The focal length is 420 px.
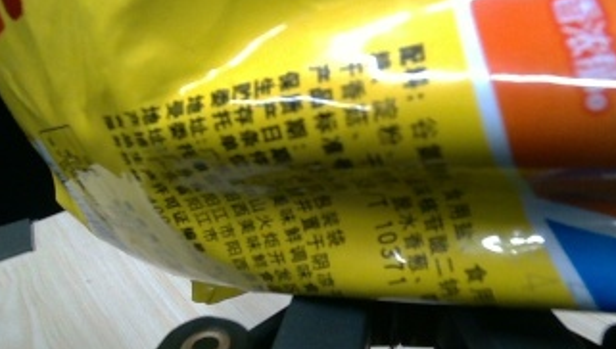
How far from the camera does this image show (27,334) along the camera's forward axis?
237 mm

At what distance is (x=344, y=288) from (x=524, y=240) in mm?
26

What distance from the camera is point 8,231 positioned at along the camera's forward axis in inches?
12.66

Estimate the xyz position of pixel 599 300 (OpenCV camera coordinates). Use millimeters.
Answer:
(35, 15, 47)

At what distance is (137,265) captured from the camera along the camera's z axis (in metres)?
0.279

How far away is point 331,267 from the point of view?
60 mm

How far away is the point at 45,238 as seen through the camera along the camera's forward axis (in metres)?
0.311

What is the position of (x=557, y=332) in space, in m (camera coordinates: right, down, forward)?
(0.036, 0.023, 0.058)

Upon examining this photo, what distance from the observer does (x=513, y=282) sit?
0.051m

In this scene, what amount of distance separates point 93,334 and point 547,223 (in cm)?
24.7

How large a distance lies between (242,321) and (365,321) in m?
0.184

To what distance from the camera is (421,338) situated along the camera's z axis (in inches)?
3.25

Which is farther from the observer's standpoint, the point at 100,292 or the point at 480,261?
the point at 100,292

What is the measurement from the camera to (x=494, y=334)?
59mm

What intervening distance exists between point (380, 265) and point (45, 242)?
31.9 centimetres

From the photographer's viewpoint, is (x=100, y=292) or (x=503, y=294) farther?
(x=100, y=292)

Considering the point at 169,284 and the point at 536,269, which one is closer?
the point at 536,269
